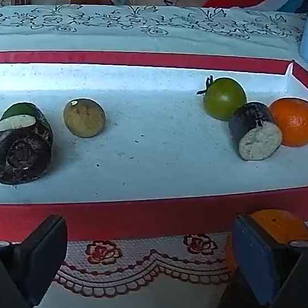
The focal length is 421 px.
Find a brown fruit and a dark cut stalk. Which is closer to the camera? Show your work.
Brown fruit: pixel (83, 117), depth ≈ 28.7 cm
Dark cut stalk: pixel (18, 145), depth ≈ 22.8 cm
Comparison: 22.8 < 28.7
Closer: dark cut stalk
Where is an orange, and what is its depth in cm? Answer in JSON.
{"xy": [295, 120], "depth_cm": 30.3}
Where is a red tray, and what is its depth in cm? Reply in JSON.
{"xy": [144, 211], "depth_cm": 20.1}
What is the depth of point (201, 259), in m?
0.211
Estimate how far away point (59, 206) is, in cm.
18.7
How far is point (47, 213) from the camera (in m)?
0.188
